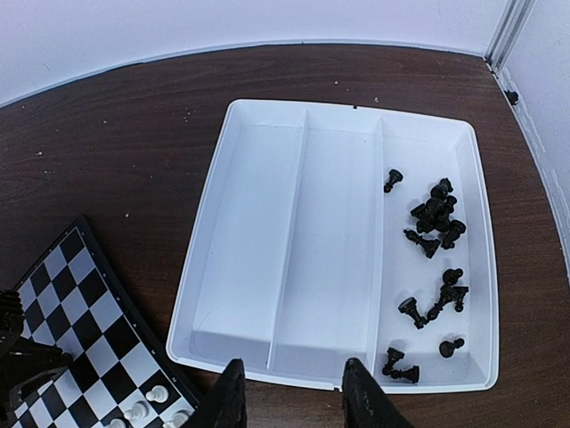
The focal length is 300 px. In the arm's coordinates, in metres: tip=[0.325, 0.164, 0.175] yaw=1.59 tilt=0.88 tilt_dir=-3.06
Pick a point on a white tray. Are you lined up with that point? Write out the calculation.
White tray: at (250, 232)
Where the gripper would land if lowered straight down: (309, 360)
Error right in the picture ≈ -0.053 m
Error up in the picture ≈ 0.120 m
Picture right, in the arm's axes = (cos(yaw), sin(yaw)) = (cos(1.59), sin(1.59)) = (-0.019, 1.000)
Picture up, in the arm's axes = (-sin(yaw), cos(yaw)) = (-1.000, -0.019)
Move = error right · picture right + error up · picture up = -0.053 · (-0.019, 1.000) + 0.120 · (-1.000, -0.019) = (-0.119, -0.055) m
Target = tip + move = (0.325, 0.164) + (-0.119, -0.055) = (0.206, 0.109) m
Distance to move = √((-0.119)² + (-0.055)²) = 0.131 m
Lined up (within 0.02 m)? 0.131 ≥ 0.02, so no
